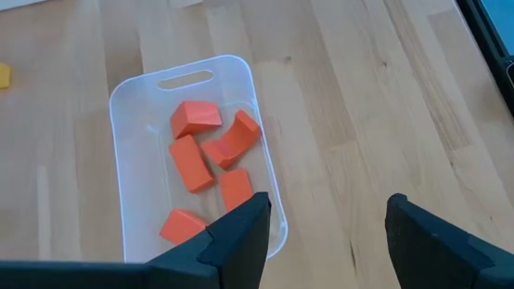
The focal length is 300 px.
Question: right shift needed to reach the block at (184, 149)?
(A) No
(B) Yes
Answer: A

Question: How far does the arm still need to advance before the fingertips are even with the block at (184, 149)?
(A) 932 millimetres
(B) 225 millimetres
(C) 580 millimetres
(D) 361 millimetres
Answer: B

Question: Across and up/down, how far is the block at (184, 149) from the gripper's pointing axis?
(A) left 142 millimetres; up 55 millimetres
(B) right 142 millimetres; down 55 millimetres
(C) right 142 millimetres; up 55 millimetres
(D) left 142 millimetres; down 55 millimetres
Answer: D

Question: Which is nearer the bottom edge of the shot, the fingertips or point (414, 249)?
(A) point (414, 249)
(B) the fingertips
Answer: A

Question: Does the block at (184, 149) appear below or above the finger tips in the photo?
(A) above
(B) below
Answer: A

